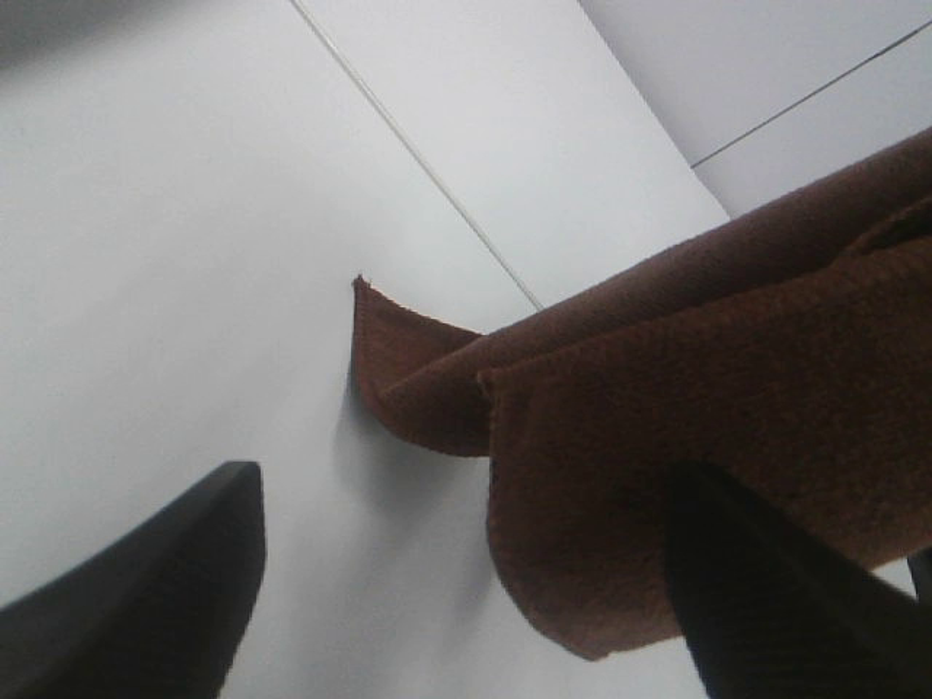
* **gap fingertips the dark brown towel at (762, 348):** 0.05 m
